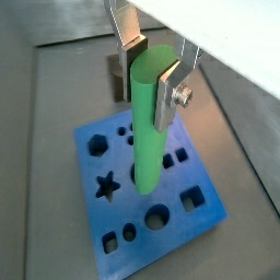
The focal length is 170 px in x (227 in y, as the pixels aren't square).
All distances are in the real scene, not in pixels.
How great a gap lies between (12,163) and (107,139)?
19.3cm

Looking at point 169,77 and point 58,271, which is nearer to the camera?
point 169,77

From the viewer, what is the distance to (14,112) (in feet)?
1.264

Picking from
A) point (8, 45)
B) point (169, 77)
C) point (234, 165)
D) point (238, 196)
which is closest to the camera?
point (169, 77)

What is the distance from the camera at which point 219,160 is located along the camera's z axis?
1.327ft

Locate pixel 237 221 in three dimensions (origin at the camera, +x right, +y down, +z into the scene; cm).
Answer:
(20.6, 12.3, 34.6)

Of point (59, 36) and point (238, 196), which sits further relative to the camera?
point (59, 36)

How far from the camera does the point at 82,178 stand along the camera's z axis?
1.028ft

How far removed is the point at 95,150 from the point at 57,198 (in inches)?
4.19

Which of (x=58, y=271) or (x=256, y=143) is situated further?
(x=256, y=143)

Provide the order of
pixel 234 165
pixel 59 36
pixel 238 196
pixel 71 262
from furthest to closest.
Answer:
pixel 59 36
pixel 234 165
pixel 238 196
pixel 71 262

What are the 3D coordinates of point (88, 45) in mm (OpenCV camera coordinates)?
(-159, -235, 558)

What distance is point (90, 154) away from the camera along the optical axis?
14.13 inches

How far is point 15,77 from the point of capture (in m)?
0.424

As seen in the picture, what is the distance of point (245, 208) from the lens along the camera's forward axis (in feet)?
1.177

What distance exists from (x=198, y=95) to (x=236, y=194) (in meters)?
0.223

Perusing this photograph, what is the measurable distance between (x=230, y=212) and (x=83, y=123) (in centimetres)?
36.3

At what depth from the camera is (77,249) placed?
0.309 m

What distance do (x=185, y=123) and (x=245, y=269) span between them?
25.8 cm

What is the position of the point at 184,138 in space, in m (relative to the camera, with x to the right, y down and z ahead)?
(0.101, -0.005, 0.364)

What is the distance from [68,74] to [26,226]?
0.320 meters

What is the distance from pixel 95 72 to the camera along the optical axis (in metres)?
0.506

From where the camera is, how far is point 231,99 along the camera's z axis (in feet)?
1.501
